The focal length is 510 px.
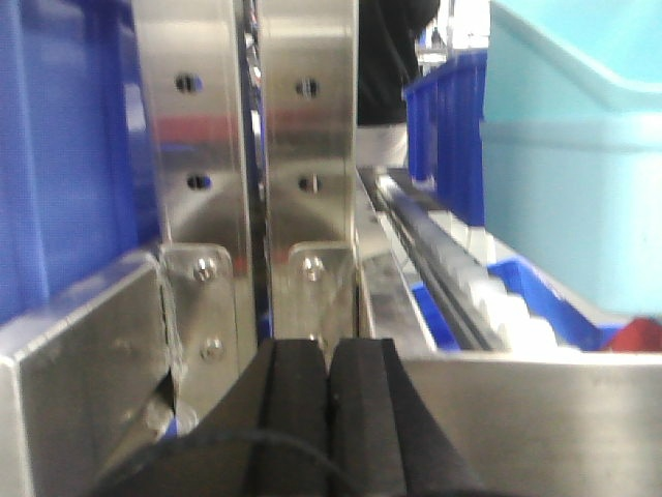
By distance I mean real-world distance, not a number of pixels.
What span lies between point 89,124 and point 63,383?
0.13 meters

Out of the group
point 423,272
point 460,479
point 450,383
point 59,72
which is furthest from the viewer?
point 423,272

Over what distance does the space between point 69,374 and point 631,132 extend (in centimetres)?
26.5

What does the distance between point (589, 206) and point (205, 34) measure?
0.712 feet

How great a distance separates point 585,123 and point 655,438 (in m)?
0.16

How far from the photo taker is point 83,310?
0.697 feet

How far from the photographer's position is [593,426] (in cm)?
17.1

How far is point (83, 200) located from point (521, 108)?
28.1cm

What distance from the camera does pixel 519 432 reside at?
17.2 centimetres

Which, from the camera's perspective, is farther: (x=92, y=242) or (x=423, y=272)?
(x=423, y=272)

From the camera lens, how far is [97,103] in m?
0.27

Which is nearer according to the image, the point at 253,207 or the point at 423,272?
the point at 253,207

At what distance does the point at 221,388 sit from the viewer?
30.1 centimetres

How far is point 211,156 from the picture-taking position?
261 mm

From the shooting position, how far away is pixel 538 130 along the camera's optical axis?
323 millimetres

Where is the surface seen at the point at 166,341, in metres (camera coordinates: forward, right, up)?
(0.288, -0.086, -0.065)

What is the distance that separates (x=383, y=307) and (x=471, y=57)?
318 millimetres

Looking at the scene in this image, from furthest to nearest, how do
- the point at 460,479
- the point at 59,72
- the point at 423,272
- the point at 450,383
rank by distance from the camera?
the point at 423,272, the point at 59,72, the point at 450,383, the point at 460,479

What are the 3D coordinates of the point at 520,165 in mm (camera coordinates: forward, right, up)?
(360, 141, 42)

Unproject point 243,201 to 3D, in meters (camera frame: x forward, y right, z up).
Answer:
(0.269, -0.040, 0.013)

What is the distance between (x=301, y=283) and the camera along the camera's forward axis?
0.949 ft

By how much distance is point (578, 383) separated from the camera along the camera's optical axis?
0.552 ft
